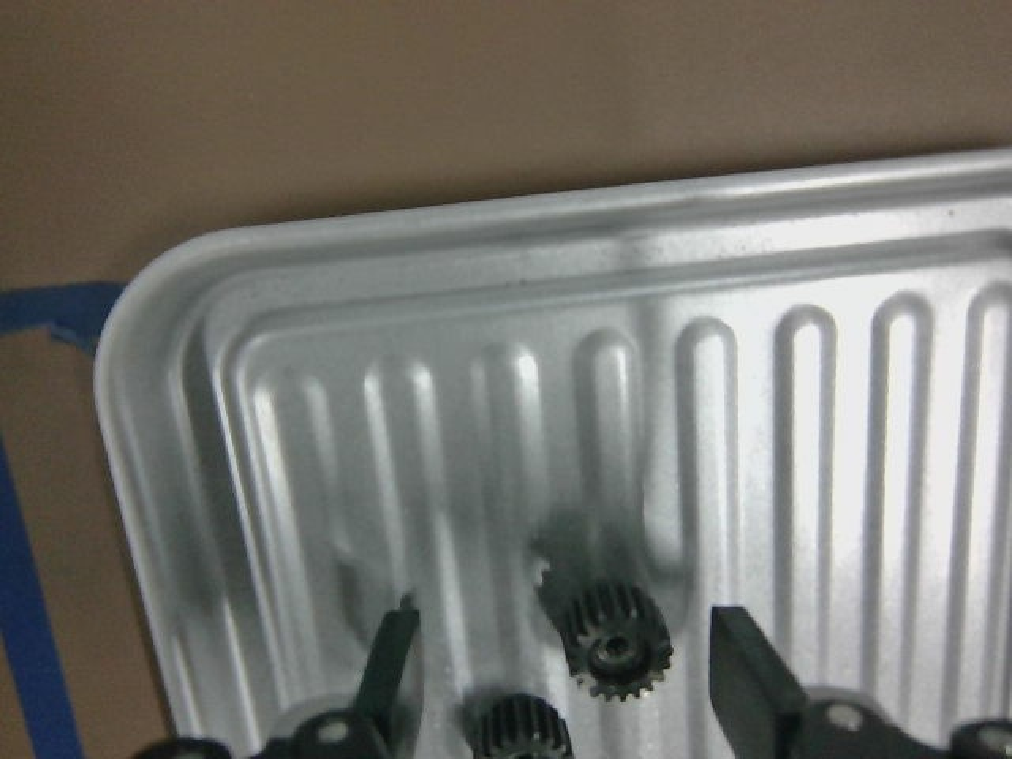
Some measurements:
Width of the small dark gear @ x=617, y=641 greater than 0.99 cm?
Yes.
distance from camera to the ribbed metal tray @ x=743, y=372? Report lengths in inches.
About 5.9 in from the camera.
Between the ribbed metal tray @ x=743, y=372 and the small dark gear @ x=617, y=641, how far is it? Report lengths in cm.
Roughly 6.1 cm in a straight line.
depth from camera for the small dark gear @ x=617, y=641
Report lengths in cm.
Around 15.3 cm.
